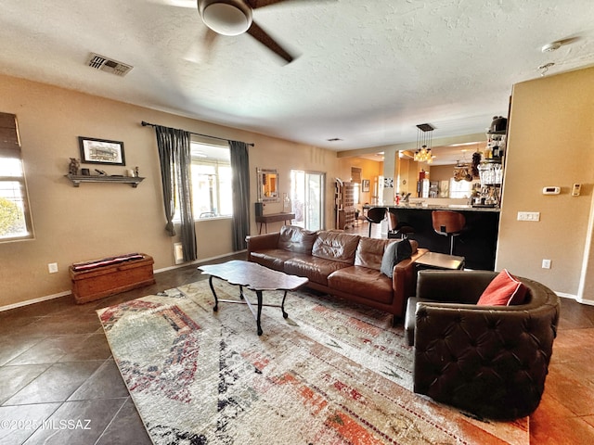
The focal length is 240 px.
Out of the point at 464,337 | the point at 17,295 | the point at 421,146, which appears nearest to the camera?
the point at 464,337

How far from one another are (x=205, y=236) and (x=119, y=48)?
10.6 ft

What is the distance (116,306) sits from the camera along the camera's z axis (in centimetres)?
293

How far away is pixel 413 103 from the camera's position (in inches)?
150

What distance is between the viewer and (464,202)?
267 inches

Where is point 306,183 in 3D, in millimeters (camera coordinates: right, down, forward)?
(311, -1258, 7605)

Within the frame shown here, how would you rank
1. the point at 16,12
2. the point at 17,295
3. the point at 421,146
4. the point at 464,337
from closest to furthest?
the point at 464,337 → the point at 16,12 → the point at 17,295 → the point at 421,146

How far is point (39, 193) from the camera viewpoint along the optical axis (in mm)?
3080

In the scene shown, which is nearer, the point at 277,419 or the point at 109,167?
the point at 277,419

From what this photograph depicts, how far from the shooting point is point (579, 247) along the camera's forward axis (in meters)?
2.94

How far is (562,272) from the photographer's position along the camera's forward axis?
10.0ft

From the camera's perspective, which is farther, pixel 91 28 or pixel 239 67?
pixel 239 67

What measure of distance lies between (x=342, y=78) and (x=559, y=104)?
264 cm

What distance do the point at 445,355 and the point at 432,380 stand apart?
20 centimetres

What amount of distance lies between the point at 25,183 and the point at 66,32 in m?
2.02

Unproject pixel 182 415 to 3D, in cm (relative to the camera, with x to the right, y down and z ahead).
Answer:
(-70, 119, 146)

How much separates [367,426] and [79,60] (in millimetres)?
4122

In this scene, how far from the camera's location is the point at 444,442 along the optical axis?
4.20 feet

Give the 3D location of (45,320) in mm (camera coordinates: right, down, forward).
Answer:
(-2773, 1082, 2635)

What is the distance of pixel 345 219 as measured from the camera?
28.7 feet

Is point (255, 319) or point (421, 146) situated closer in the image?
point (255, 319)

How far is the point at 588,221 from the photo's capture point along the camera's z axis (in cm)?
286

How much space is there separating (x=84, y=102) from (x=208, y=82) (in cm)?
190
